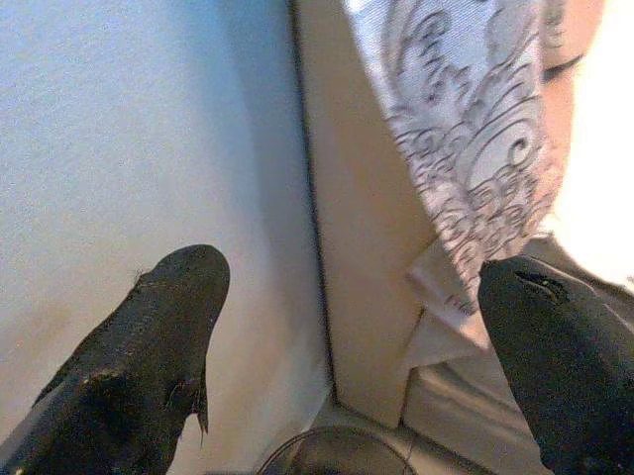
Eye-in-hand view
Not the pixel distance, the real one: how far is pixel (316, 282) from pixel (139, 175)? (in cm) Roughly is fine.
33
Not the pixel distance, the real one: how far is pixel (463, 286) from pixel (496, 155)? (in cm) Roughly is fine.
11
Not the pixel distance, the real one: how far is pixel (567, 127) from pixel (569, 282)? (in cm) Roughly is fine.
50
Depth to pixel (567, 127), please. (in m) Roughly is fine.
0.48
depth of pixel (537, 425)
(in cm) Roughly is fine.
8
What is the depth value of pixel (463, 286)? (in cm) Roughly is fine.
33
